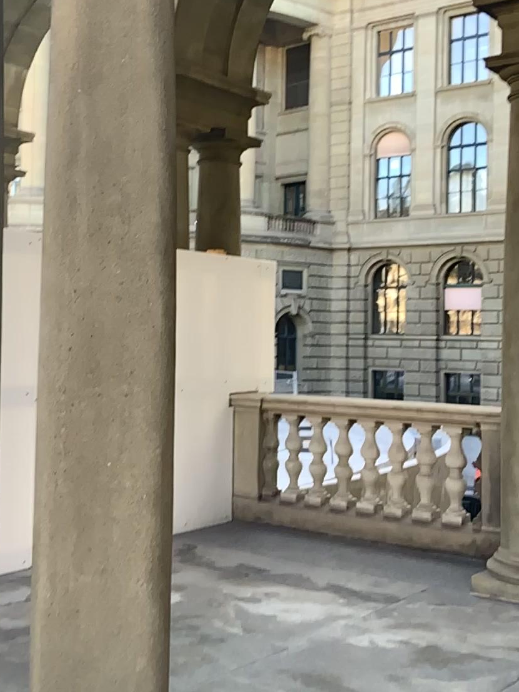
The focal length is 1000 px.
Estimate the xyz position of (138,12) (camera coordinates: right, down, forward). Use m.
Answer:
(-0.35, -0.96, 2.83)

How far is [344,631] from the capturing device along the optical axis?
4.81m

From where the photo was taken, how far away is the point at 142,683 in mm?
2928

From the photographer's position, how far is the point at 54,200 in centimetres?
295

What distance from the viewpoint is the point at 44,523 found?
2.92 m

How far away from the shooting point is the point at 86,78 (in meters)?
2.87

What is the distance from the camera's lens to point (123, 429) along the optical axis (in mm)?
2839

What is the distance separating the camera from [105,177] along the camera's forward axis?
285 cm

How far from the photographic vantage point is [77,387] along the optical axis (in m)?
2.89

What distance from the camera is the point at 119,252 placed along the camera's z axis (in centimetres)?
283
